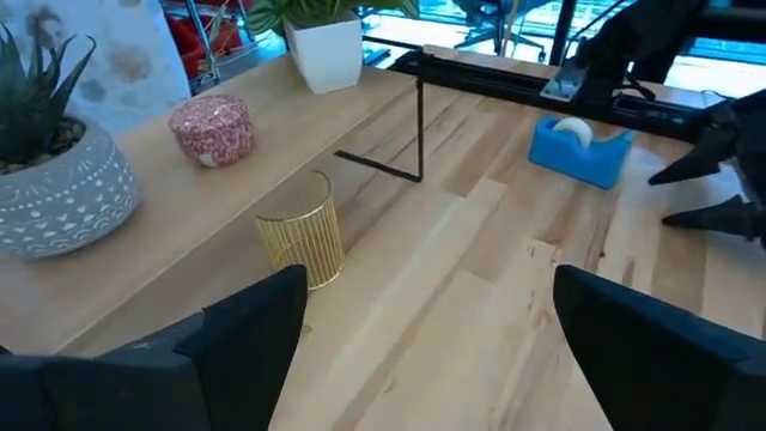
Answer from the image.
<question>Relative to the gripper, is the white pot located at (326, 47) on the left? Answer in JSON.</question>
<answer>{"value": true}</answer>
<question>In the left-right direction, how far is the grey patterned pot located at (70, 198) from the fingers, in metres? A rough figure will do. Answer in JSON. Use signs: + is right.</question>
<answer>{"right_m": -0.20}</answer>
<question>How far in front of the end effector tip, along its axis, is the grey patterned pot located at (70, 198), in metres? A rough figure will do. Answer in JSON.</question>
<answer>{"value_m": 0.12}</answer>
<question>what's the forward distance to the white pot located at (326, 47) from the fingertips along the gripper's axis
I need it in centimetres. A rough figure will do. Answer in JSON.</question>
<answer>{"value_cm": 32}</answer>
